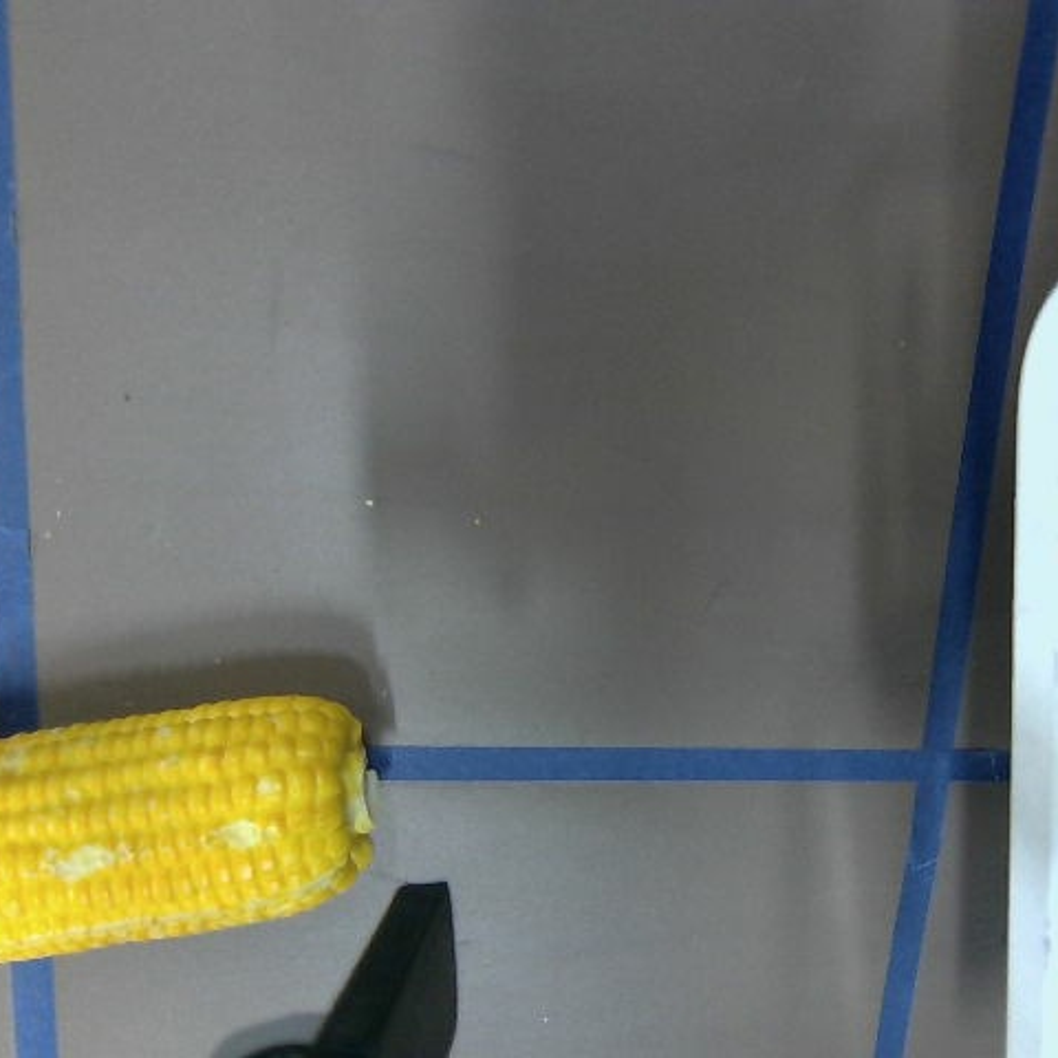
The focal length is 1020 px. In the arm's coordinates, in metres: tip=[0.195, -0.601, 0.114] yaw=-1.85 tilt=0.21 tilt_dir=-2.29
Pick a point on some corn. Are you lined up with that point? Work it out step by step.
Corn: at (210, 816)
Where the gripper would land: (645, 661)
Gap right in the picture ≈ -0.101 m
Gap up in the picture ≈ -0.012 m
Picture right, in the arm's axes = (cos(yaw), sin(yaw)) = (cos(-1.85), sin(-1.85)) = (-0.276, -0.961)
Picture up, in the arm's axes = (-sin(yaw), cos(yaw)) = (0.961, -0.276)
Move = gap right · picture right + gap up · picture up = -0.101 · (-0.276, -0.961) + (-0.012) · (0.961, -0.276) = (0.016, 0.100) m
Target = tip + move = (0.195, -0.601) + (0.016, 0.100) = (0.211, -0.501) m
Distance to move = √(0.016² + 0.100²) = 0.101 m
Lined up (within 0.02 m)? 0.101 ≥ 0.02, so no
